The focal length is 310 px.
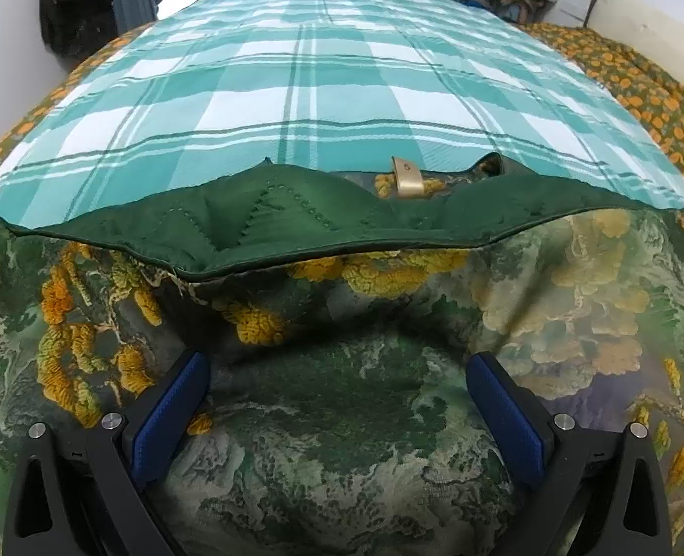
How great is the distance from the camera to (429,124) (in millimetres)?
236

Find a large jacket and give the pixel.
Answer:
(563, 297)

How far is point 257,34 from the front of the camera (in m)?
0.38

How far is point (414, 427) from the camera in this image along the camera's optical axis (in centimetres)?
9.7

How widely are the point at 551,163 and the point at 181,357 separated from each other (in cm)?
32.2

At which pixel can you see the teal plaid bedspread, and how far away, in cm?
(338, 86), 26.7 cm

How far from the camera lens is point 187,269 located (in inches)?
3.68

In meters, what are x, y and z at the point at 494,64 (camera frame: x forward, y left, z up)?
(0.402, -0.270, 0.370)

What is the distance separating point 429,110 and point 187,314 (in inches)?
10.34

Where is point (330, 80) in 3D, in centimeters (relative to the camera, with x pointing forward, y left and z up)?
(27.3, 1.1, 20.1)

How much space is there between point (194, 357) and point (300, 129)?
0.19 metres

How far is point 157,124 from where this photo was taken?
8.76 inches

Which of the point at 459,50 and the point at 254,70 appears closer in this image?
the point at 254,70

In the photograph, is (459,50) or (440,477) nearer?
(440,477)

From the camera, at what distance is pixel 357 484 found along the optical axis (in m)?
0.09

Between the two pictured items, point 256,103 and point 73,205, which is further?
point 256,103

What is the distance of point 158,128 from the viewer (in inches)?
8.64

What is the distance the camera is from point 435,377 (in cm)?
11.1
